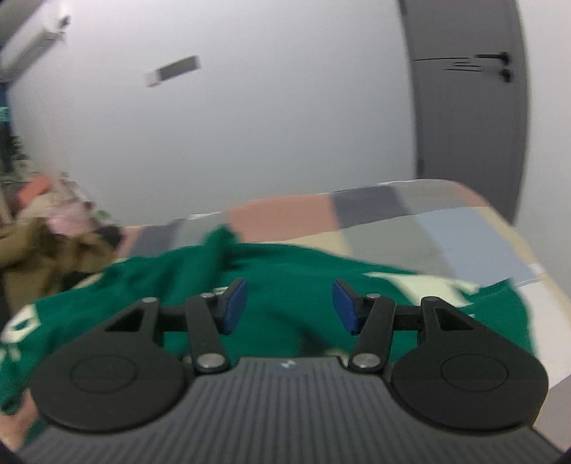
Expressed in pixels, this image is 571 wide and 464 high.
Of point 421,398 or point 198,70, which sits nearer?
point 421,398

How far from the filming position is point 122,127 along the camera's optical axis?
1.294 meters

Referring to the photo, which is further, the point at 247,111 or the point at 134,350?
the point at 247,111

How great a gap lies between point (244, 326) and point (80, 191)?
1871 mm

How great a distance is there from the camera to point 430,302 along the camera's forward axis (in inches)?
3.26

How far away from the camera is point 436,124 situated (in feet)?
3.782

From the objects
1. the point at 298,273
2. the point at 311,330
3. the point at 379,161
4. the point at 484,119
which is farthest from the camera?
the point at 379,161

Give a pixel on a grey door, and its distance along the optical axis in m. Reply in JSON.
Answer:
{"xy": [468, 118], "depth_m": 0.873}

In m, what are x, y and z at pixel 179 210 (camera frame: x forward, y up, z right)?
(1.594, 0.074, -0.703)

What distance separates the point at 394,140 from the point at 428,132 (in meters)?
0.214

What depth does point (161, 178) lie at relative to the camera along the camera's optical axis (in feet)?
4.842

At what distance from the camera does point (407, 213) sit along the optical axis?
18.30 inches

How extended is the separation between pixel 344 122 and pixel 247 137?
1.764ft

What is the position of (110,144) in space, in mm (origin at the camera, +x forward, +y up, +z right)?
(1334, 490, -1124)

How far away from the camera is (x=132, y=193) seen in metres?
1.512

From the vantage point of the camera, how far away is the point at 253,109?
1309mm

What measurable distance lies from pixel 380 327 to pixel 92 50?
189.8 centimetres

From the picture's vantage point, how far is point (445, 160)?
1.160m
